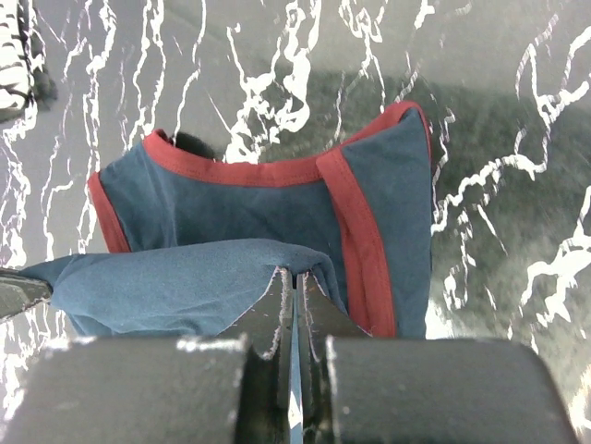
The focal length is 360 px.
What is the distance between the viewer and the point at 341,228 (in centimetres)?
23.9

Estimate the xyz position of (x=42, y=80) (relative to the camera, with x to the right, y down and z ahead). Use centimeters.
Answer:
(-24.7, -13.9, 34.4)

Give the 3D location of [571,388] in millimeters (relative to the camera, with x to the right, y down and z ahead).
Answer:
(157, 93, 206)

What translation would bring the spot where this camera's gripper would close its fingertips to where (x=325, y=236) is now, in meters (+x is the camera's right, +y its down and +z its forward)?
(0.019, -0.012, 0.095)

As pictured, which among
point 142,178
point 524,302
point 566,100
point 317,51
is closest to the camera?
point 566,100

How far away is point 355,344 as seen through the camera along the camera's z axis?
0.034 metres

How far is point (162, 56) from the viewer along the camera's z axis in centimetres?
28.6

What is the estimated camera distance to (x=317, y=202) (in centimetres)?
24.4

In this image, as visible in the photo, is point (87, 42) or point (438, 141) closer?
point (438, 141)

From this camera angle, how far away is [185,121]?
285mm

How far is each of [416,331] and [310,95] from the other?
0.168m

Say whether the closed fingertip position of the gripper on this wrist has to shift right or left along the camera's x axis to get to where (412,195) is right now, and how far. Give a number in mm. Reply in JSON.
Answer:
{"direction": "right", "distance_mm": 69}

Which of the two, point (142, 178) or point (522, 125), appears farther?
point (142, 178)

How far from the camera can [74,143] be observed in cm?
33.8

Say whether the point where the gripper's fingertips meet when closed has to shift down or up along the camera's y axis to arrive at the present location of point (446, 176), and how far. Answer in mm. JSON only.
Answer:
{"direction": "up", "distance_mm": 49}

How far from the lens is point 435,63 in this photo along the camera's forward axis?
0.691 ft

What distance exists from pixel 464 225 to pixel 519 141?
55mm

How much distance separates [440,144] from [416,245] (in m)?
0.062

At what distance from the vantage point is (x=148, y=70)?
0.960 feet

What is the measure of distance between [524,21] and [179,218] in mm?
250

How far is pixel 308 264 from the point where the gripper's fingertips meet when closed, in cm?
0.7

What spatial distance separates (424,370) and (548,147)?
21.2cm

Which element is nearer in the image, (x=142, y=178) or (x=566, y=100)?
(x=566, y=100)

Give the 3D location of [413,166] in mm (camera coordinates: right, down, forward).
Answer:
(67, -35, 213)

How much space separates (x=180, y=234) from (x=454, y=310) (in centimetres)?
20.0

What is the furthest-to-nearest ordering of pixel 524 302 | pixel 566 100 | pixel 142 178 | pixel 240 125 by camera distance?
pixel 142 178
pixel 240 125
pixel 524 302
pixel 566 100

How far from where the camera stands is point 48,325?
392 mm
